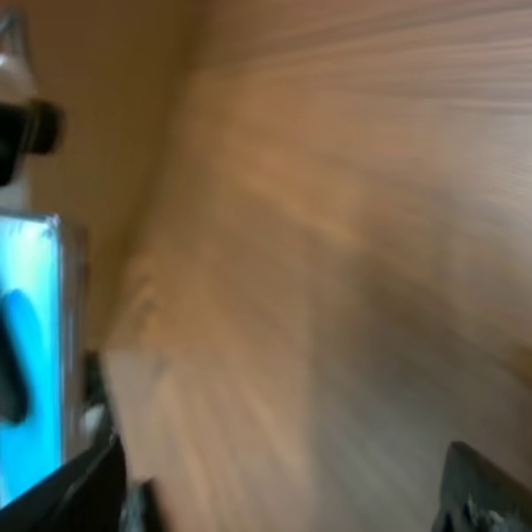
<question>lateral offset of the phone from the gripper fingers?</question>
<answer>7.8 centimeters left</answer>
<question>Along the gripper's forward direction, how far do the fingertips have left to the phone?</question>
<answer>7.4 centimeters</answer>
